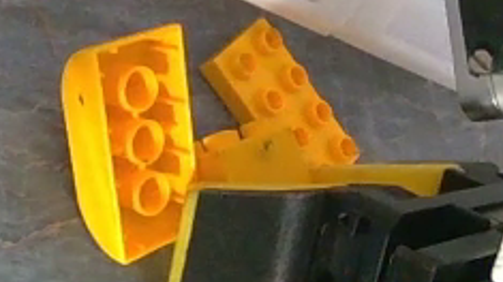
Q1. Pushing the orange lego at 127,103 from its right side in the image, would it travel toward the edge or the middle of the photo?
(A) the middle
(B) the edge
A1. B

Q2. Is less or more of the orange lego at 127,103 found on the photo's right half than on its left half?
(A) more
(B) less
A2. B

